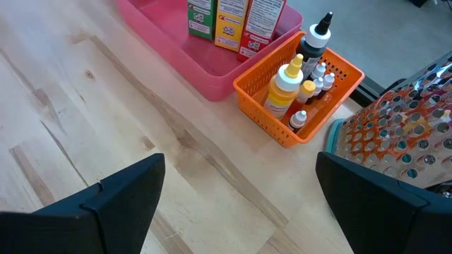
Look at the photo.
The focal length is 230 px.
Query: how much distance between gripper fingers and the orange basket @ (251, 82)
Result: 21.6 cm
